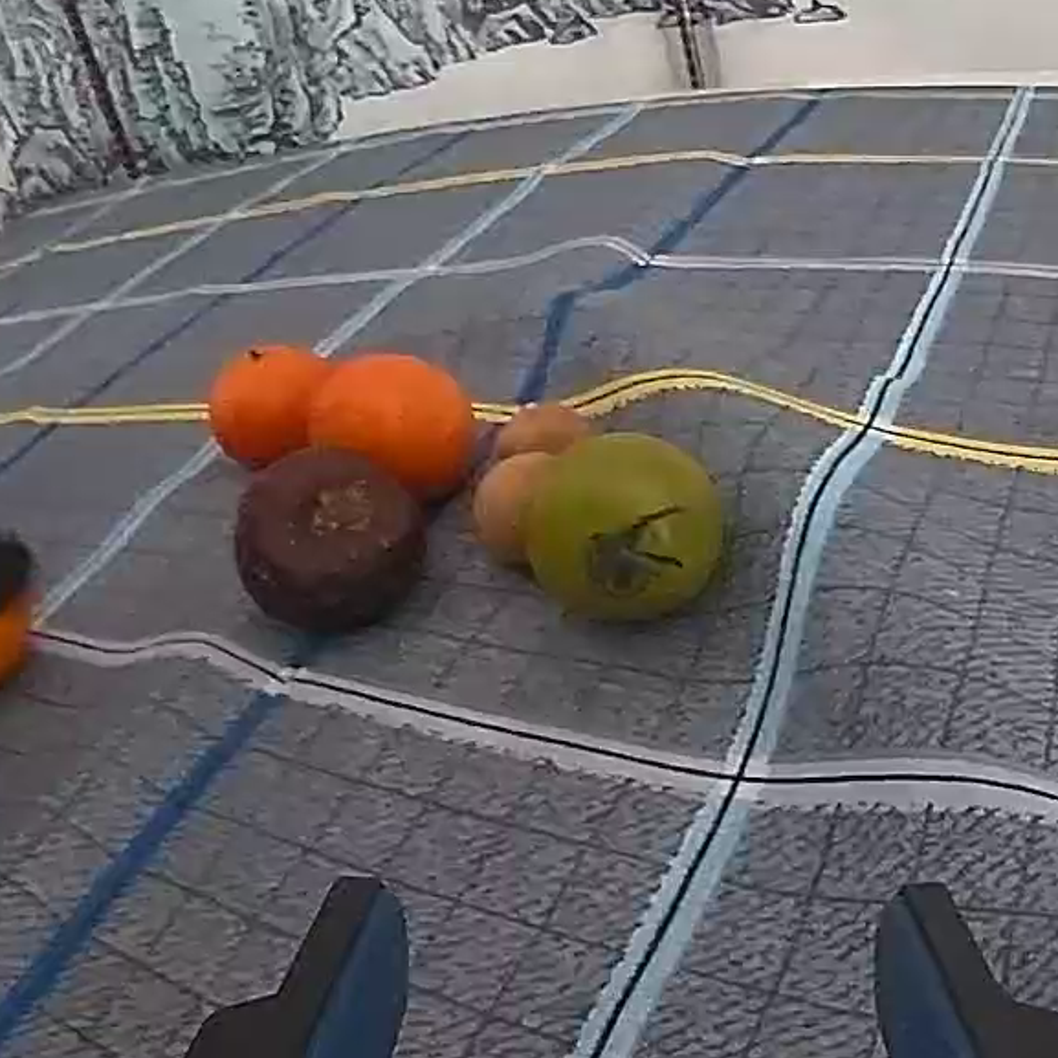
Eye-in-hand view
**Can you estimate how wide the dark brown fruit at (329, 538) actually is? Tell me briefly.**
Around 0.042 metres across.

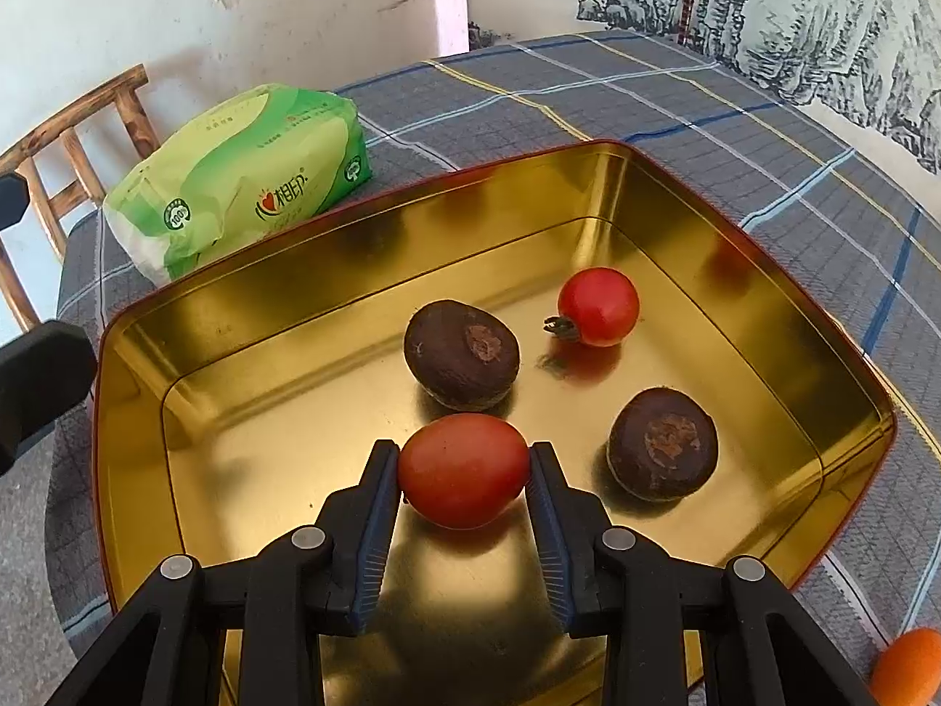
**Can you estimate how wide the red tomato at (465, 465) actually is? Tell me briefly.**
Around 0.032 metres across.

